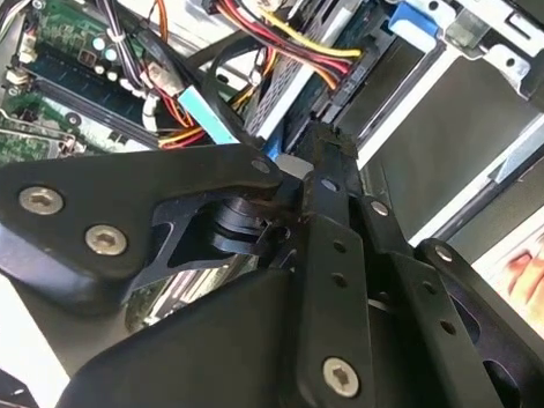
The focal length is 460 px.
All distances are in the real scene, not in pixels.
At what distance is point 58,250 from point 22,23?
0.988 ft

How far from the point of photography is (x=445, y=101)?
26.4 centimetres

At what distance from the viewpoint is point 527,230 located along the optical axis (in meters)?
0.405

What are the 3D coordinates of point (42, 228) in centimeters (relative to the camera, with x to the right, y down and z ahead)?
(-3.4, 0.3, 6.9)

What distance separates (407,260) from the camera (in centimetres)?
9.9

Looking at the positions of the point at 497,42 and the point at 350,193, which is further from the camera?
the point at 497,42

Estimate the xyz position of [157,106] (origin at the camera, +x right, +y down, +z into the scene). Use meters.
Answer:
(-0.067, -0.057, 0.271)

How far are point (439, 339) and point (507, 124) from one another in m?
0.144

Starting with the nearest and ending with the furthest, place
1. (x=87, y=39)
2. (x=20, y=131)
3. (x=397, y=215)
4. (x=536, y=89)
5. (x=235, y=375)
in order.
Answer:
1. (x=235, y=375)
2. (x=536, y=89)
3. (x=397, y=215)
4. (x=87, y=39)
5. (x=20, y=131)

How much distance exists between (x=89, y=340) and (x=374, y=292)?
61mm

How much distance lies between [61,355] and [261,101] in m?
0.181

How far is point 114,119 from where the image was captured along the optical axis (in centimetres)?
31.4

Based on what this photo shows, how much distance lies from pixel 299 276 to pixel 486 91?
187 mm

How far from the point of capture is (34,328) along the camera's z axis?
2.61 inches

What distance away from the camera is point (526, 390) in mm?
90

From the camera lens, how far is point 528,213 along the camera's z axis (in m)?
0.175

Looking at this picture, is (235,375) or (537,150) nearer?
(235,375)

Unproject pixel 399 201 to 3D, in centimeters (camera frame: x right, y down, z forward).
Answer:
(7.5, -0.1, 26.9)

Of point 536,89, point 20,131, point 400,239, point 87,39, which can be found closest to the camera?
point 400,239

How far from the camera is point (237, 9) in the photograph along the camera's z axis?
16.9cm

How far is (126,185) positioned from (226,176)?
2.5cm

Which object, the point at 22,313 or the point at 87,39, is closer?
the point at 22,313

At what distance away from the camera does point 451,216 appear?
18.7 centimetres
